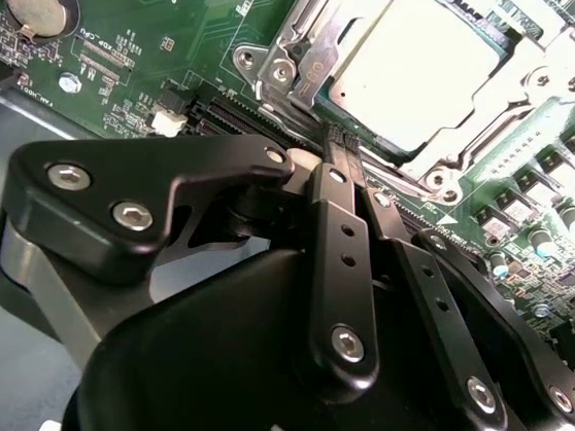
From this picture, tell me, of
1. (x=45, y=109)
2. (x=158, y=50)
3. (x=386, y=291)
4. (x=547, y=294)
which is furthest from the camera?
(x=547, y=294)

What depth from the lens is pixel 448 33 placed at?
0.402ft

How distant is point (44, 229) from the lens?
0.071 m

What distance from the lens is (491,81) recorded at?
0.422ft

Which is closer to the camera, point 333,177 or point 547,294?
point 333,177

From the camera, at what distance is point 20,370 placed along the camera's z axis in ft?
0.350

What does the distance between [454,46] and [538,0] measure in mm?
26

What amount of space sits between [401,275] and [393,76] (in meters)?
0.069

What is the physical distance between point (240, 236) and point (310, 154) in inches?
1.80

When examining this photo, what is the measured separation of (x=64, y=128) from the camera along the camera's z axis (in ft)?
0.550

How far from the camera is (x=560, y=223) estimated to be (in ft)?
0.544

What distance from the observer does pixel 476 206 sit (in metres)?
0.166

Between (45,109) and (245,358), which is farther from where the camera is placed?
(45,109)

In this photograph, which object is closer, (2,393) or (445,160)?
(2,393)

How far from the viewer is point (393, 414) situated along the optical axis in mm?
69

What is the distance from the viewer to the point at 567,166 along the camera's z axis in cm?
14.3

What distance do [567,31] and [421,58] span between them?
0.145 ft

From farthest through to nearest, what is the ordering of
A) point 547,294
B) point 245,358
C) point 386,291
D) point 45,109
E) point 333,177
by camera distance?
point 547,294, point 45,109, point 333,177, point 386,291, point 245,358

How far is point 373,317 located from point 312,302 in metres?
0.013

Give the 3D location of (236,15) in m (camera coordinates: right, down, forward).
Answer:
(-0.017, -0.066, 0.136)

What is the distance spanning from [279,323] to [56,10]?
0.132 m

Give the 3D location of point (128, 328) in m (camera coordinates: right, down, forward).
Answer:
(-0.024, 0.017, 0.062)

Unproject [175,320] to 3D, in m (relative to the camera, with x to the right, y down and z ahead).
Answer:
(-0.018, 0.017, 0.066)
